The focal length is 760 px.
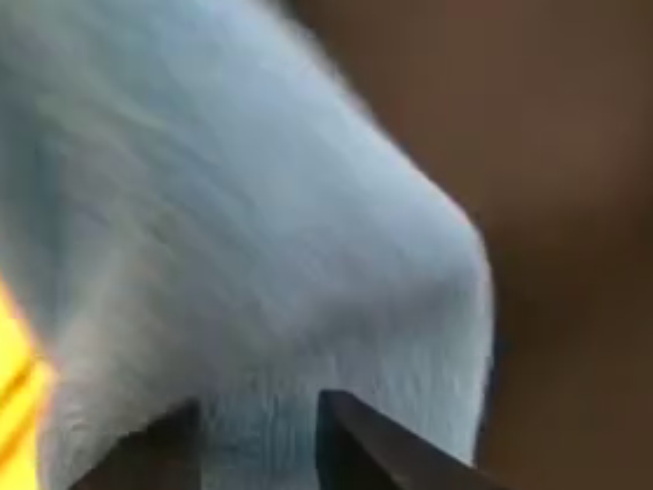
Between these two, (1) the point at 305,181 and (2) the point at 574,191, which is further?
(2) the point at 574,191

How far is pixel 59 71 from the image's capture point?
0.301 feet

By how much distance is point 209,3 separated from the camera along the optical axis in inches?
3.82

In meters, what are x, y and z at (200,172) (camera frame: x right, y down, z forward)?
(-0.017, -0.009, 0.098)

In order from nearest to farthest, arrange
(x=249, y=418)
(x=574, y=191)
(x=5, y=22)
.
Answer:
(x=5, y=22) < (x=249, y=418) < (x=574, y=191)

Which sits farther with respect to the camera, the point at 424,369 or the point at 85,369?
the point at 424,369

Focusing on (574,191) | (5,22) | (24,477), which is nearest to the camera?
(5,22)

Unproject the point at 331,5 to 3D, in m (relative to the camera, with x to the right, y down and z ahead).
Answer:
(0.000, -0.111, 0.368)

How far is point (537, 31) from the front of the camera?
35.0cm

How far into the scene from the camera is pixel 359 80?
342mm

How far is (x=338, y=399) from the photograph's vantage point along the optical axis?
102 mm

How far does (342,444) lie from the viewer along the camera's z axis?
0.300ft

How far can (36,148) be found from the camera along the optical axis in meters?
0.098

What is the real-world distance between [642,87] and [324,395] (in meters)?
0.270

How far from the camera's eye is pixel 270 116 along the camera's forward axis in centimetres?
10.3

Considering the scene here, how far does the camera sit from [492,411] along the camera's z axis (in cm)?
26.1

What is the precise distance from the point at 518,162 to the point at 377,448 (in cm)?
24.4

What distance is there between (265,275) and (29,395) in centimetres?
17.8

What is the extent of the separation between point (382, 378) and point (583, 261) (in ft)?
0.616

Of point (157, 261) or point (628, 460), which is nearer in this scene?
point (157, 261)

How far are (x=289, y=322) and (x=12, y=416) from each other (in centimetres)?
17.4

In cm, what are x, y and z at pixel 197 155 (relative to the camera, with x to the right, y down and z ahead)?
(-1.7, -1.2, 9.8)

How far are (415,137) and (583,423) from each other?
0.129 m
